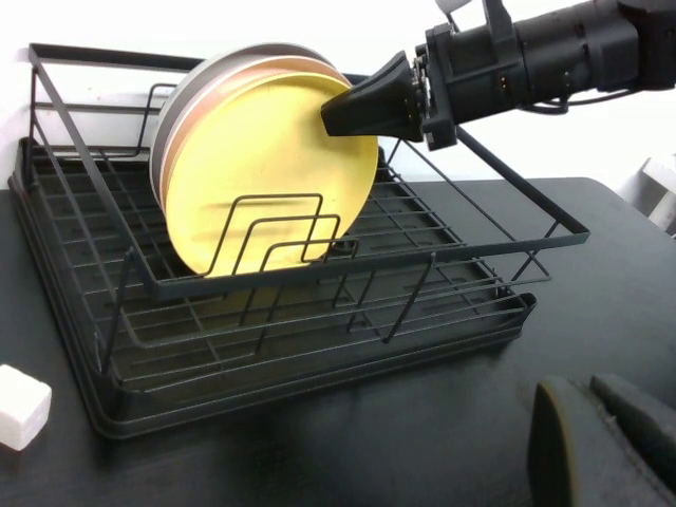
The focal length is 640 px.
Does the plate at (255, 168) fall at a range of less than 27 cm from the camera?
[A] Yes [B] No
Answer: [B] No
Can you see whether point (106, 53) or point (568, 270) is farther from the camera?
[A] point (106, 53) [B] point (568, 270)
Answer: [B] point (568, 270)
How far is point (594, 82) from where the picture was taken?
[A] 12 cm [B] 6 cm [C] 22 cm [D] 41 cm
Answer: [D] 41 cm
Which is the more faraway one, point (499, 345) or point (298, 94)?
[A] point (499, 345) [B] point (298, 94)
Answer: [A] point (499, 345)
